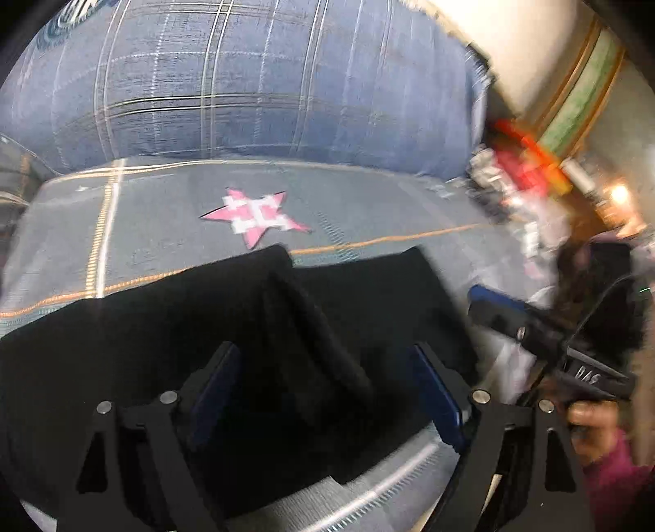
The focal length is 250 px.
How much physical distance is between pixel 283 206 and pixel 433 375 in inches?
8.79

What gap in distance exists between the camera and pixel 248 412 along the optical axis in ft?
0.383

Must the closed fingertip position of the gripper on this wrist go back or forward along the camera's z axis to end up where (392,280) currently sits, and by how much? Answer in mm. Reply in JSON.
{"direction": "forward", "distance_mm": 81}

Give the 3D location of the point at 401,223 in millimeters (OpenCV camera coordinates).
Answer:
(97, -66, 308)

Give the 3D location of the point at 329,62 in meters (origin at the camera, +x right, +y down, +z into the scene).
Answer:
(0.005, -0.358, 0.311)

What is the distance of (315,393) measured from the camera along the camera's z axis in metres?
0.135

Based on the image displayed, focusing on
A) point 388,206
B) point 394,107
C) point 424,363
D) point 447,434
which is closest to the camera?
point 447,434

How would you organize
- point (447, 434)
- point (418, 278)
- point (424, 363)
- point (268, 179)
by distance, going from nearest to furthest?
point (447, 434), point (424, 363), point (418, 278), point (268, 179)

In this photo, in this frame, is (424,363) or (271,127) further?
(271,127)

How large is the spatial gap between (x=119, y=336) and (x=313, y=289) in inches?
5.28

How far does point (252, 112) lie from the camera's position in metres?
0.313

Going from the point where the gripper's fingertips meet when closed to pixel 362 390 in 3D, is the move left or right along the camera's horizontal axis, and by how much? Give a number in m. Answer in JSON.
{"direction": "right", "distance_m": 0.023}

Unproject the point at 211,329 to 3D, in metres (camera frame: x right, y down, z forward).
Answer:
(-0.066, 0.032, 0.131)

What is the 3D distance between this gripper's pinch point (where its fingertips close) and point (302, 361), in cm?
2.5

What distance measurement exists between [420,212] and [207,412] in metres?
0.361

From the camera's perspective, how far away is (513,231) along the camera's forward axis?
50.1cm

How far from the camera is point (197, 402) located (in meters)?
0.066

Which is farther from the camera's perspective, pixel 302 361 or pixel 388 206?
pixel 388 206

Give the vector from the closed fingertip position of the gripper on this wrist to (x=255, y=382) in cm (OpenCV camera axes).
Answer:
(-3.9, 2.5, -0.3)

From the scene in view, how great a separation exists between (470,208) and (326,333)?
480 mm

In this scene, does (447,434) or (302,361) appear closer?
(447,434)

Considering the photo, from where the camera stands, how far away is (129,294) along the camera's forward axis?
0.400 ft

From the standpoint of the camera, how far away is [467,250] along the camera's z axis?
0.330 meters

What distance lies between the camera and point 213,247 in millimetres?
196

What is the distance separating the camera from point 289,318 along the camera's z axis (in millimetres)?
153

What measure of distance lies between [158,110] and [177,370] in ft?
1.109

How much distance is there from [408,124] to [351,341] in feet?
1.682
